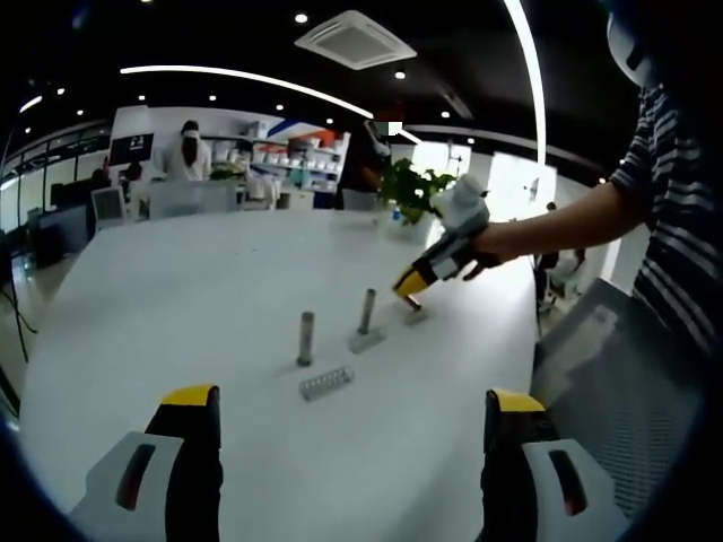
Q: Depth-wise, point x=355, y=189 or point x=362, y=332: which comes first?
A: point x=362, y=332
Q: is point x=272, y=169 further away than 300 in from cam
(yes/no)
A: No
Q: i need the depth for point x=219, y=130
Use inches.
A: 142
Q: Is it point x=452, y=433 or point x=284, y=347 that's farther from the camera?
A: point x=284, y=347
